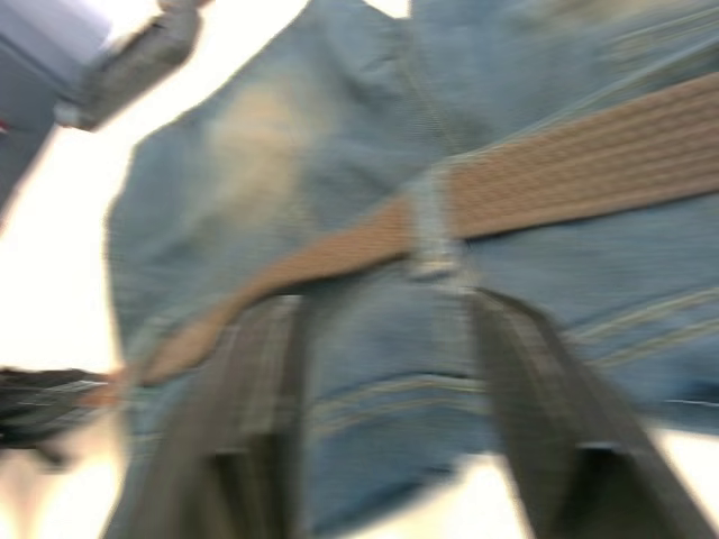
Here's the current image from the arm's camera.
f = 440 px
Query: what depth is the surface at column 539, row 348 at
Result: ~7.0 cm
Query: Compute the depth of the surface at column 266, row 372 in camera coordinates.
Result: ~6.7 cm
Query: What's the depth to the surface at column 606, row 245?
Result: ~13.6 cm
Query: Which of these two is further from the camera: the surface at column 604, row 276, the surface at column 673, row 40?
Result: the surface at column 673, row 40
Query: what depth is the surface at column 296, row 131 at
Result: ~27.4 cm
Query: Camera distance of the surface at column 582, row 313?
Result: ~12.7 cm
